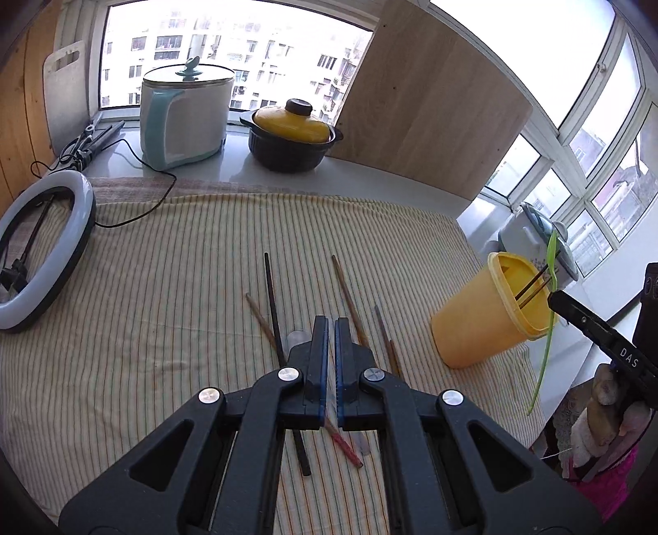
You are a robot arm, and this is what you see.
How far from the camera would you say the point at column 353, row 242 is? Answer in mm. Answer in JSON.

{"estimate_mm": 382}

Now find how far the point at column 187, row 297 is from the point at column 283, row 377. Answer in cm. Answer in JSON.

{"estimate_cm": 21.1}

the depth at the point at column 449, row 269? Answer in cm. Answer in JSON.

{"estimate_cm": 43.6}

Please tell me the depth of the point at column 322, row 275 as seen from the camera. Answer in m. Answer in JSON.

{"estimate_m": 0.322}

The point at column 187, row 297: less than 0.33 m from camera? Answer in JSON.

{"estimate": true}

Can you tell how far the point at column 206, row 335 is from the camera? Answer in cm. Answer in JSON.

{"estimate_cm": 22.2}

